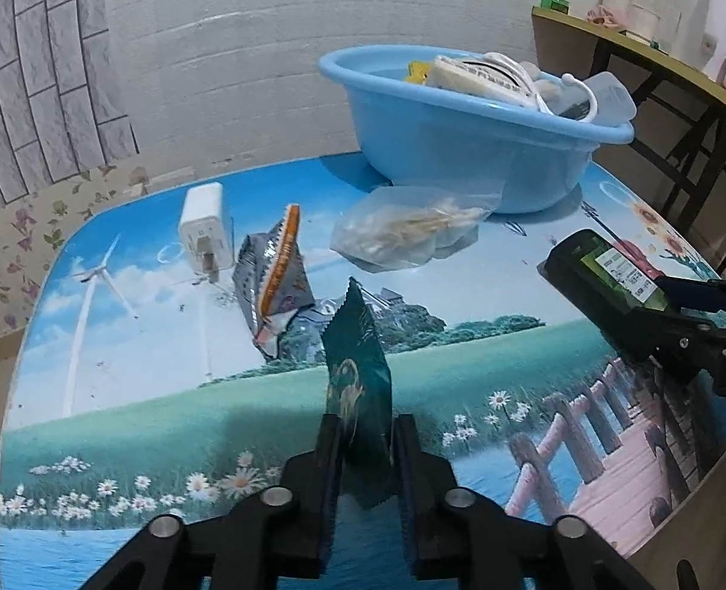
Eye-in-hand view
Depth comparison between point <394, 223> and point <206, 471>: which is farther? point <394, 223>
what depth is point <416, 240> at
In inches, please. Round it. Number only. 8
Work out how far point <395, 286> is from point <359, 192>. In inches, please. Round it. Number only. 4
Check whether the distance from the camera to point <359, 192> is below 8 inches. No.
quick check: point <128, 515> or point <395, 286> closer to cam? point <128, 515>
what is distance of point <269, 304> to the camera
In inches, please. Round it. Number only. 7
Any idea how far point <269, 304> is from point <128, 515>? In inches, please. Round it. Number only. 5
